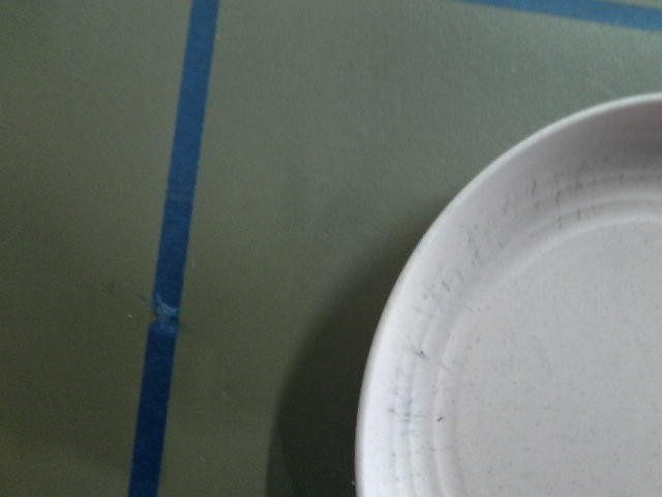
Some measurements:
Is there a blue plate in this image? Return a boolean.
False
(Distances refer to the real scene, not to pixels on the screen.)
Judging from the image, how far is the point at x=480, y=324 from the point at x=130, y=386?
Just about 0.123 m.
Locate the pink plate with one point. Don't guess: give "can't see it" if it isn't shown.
x=537, y=353
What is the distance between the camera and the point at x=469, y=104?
0.184 m from the camera.
